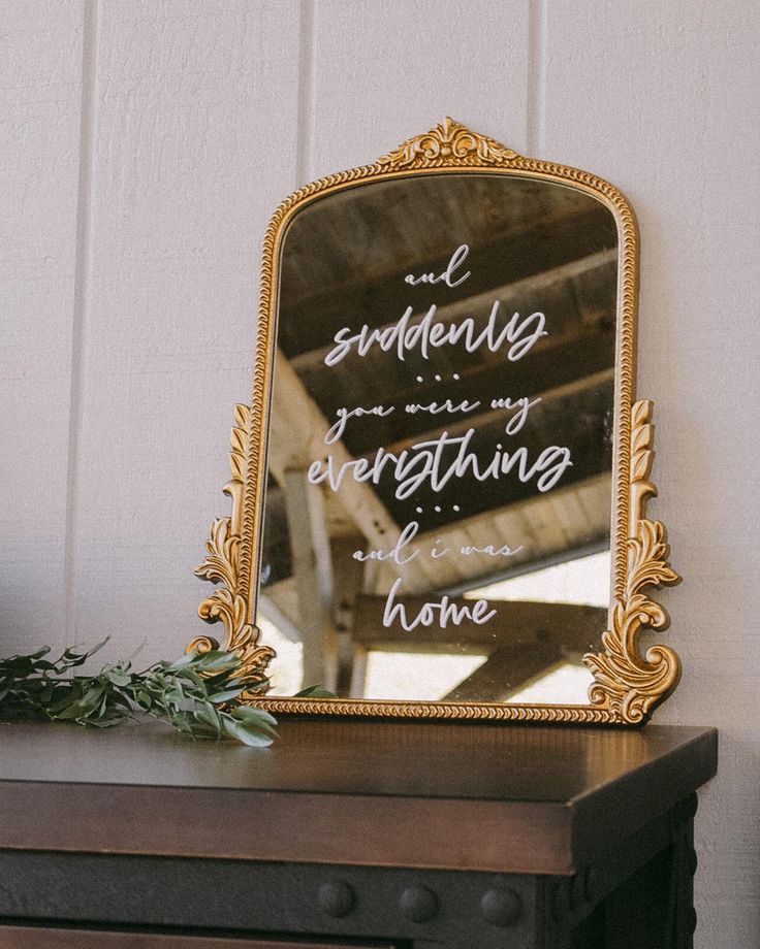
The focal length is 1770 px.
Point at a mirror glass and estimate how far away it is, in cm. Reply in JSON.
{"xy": [442, 439], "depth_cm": 162.1}
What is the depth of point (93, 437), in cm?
174.1
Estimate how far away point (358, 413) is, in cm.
164.2
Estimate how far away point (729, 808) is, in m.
1.55
